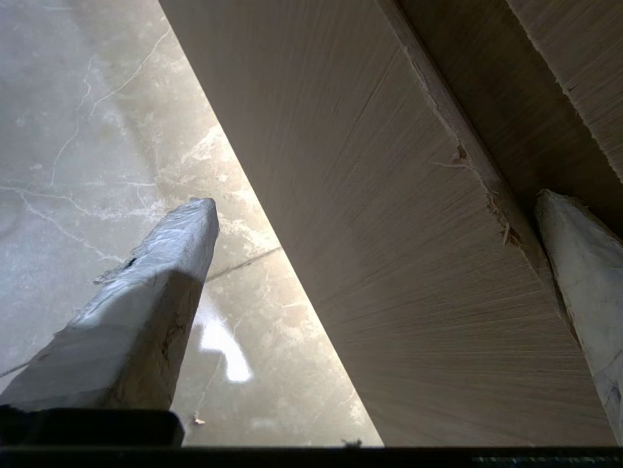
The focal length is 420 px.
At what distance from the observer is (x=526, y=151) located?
131 mm

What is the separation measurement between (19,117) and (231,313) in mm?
367

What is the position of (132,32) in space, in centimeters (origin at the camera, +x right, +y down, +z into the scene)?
(-25.6, -29.1, 62.3)

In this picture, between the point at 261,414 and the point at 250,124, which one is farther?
the point at 261,414

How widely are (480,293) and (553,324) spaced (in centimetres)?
2.8

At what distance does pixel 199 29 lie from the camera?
1.032 feet

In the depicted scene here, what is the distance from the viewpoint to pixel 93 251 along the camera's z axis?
0.527 meters

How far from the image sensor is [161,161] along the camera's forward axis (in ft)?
1.883

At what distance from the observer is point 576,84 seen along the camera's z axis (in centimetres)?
8.3

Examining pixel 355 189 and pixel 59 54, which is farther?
pixel 59 54

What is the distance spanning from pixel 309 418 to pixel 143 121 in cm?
44.7

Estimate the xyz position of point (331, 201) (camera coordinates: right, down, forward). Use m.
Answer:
(0.012, -0.018, 0.226)

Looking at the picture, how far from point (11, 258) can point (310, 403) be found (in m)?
0.391

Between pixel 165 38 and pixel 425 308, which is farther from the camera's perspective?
pixel 165 38

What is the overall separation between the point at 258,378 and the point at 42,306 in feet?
0.857

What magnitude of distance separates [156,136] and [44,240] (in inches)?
7.41

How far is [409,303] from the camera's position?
7.72 inches

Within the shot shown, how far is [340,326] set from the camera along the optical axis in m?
0.301

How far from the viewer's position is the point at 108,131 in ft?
1.880

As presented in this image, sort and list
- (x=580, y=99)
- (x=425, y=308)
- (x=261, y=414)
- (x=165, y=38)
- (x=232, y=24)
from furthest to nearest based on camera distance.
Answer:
(x=165, y=38) > (x=261, y=414) > (x=232, y=24) > (x=425, y=308) > (x=580, y=99)

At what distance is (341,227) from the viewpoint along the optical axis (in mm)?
230

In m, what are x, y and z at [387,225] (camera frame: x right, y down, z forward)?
(0.034, -0.004, 0.185)

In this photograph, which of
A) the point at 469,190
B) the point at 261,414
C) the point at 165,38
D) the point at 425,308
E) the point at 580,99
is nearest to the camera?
the point at 580,99
